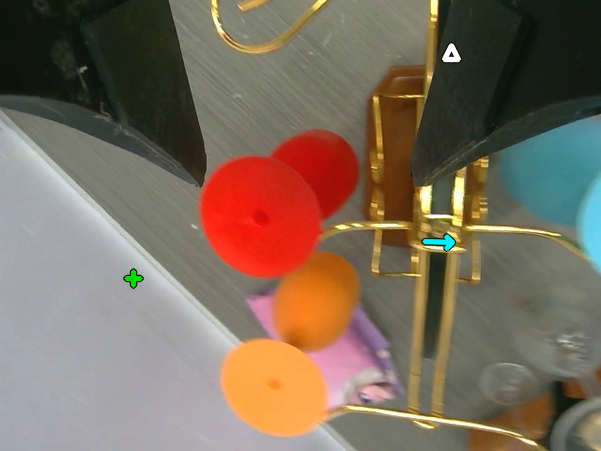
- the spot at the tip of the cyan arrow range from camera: 18 cm
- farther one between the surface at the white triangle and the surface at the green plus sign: the surface at the green plus sign
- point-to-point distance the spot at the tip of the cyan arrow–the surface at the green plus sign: 56 cm
